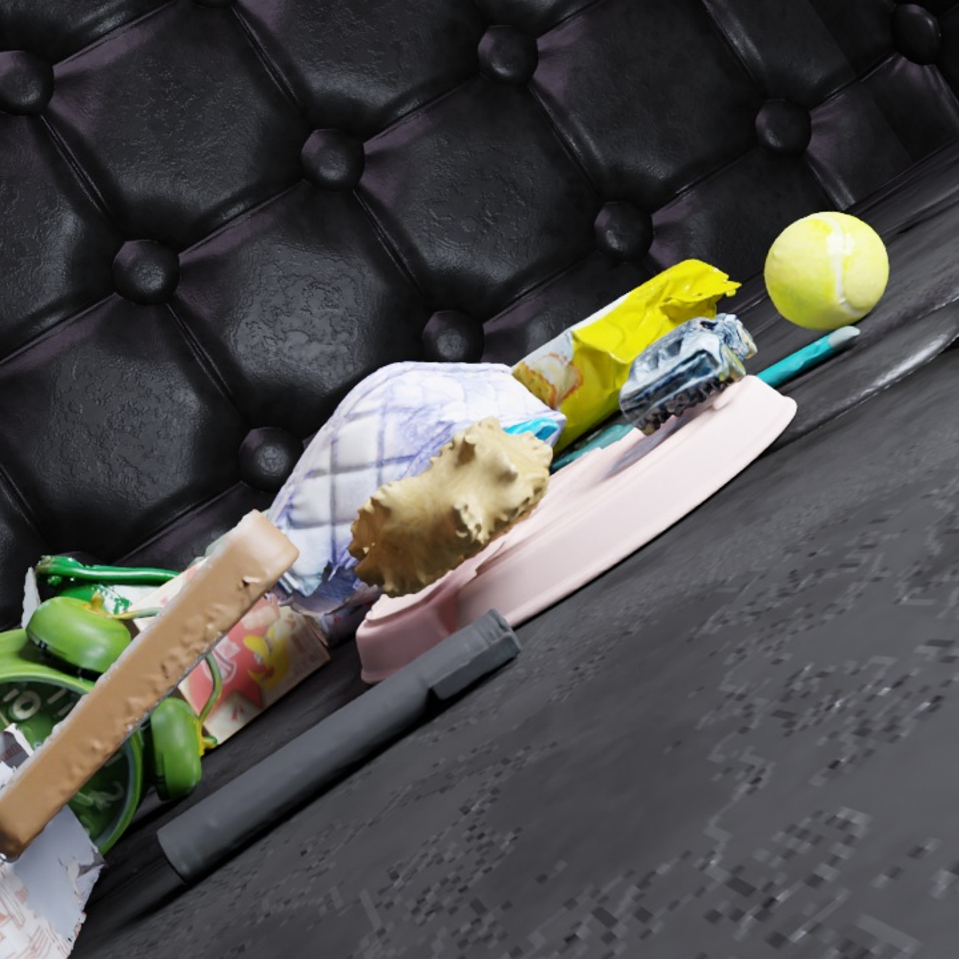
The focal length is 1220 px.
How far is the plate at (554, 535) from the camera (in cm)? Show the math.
Edges: (360, 673), (780, 392)
Actual size parallel to the image plane ≈ 23.1 cm
Size in pixels = √((780 - 360)² + (673 - 392)²) = 505 px
Distance = focal length · actual size / size in pixels = 1220 · 23.1 / 505 = 55.8 cm
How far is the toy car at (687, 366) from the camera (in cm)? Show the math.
Edges: (619, 407), (747, 330)
Actual size parallel to the image plane ≈ 6.3 cm
Size in pixels = √((747 - 619)² + (407 - 330)²) = 149 px
Distance = focal length · actual size / size in pixels = 1220 · 6.3 / 149 = 51.6 cm
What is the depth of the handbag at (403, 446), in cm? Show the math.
Edges: (280, 587), (530, 391)
Actual size parallel to the image plane ≈ 17.7 cm
Size in pixels = √((530 - 280)² + (587 - 391)²) = 318 px
Distance = focal length · actual size / size in pixels = 1220 · 17.7 / 318 = 67.9 cm
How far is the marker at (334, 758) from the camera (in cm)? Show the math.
Edges: (167, 861), (513, 630)
Actual size parallel to the image plane ≈ 13.5 cm
Size in pixels = √((513 - 167)² + (861 - 630)²) = 416 px
Distance = focal length · actual size / size in pixels = 1220 · 13.5 / 416 = 39.6 cm
